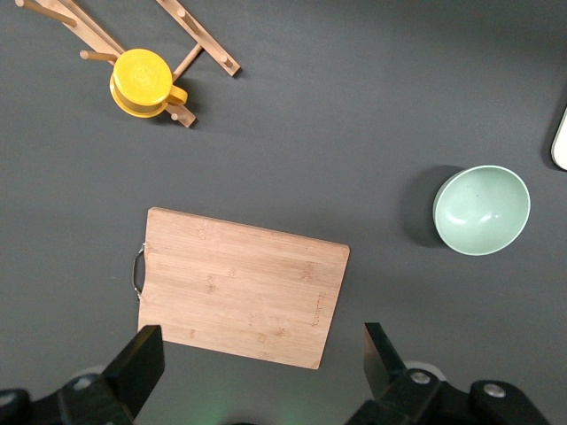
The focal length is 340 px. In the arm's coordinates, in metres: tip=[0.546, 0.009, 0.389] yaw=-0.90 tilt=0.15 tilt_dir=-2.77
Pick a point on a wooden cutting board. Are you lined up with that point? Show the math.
Wooden cutting board: pixel (233, 288)
Spot straight below the gripper: (290, 198)
Offset right in the image ≈ -0.098 m
Offset up in the image ≈ -0.149 m
Image right, in the arm's axes = (cos(yaw), sin(yaw)) = (cos(-0.90), sin(-0.90)) = (0.622, -0.783)
Image up, in the arm's axes = (-sin(yaw), cos(yaw)) = (0.783, 0.622)
Move = offset right * image right + offset up * image up = -0.098 * (0.622, -0.783) + (-0.149) * (0.783, 0.622) = (-0.178, -0.016) m
New position = tip + move = (0.546, 0.009) + (-0.178, -0.016) = (0.368, -0.007) m
Distance to move = sqrt((-0.178)^2 + (-0.016)^2) = 0.179 m
Lined up (within 0.02 m)? 0.179 >= 0.02, so no
